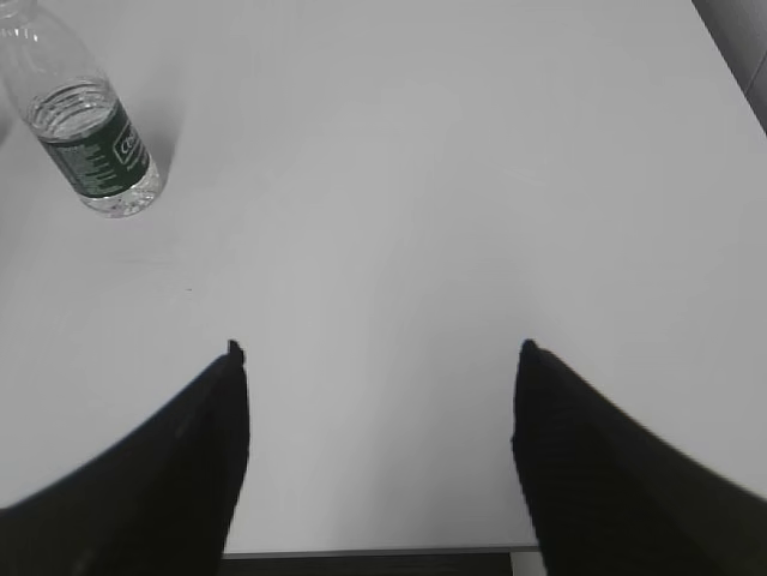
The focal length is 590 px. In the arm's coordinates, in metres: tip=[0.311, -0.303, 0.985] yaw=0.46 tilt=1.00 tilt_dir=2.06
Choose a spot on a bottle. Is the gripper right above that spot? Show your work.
Bottle: at (95, 139)
Where the gripper would land: (397, 547)
Gap right in the image ≈ -0.192 m
Gap up in the image ≈ 0.245 m
Image right, in the arm's axes = (cos(yaw), sin(yaw)) = (cos(0.46), sin(0.46)) = (0.896, 0.444)
Image up, in the arm's axes = (-sin(yaw), cos(yaw)) = (-0.444, 0.896)
Move = gap right × image right + gap up × image up = -0.192 × (0.896, 0.444) + 0.245 × (-0.444, 0.896) = (-0.281, 0.134) m
Goal = tip + move = (0.311, -0.303) + (-0.281, 0.134) = (0.030, -0.169) m
Length of the move = √((-0.281)² + 0.134²) = 0.311 m
Lined up (within 0.02 m)? 0.311 ≥ 0.02, so no
